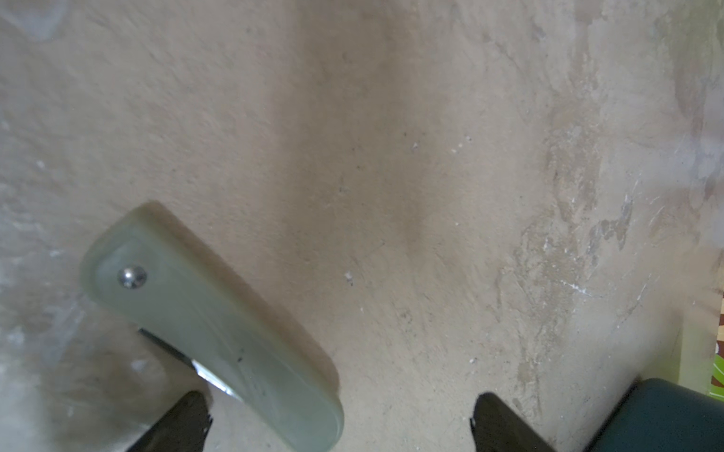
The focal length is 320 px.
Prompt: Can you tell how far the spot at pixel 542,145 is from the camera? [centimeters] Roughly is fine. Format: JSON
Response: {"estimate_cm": 17}

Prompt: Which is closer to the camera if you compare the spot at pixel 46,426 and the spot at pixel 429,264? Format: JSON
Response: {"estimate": "spot at pixel 46,426"}

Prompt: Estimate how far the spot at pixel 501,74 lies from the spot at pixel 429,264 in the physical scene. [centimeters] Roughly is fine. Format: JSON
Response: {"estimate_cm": 8}

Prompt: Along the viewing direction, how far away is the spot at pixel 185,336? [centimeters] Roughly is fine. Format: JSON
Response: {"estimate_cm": 8}

